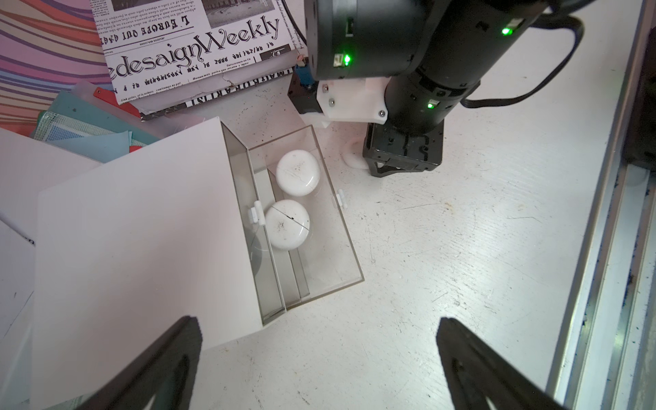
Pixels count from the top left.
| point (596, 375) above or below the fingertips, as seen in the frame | below |
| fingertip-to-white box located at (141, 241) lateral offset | left: 14.0 cm |
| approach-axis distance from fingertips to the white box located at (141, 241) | 7.8 cm |
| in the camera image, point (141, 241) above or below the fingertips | above |
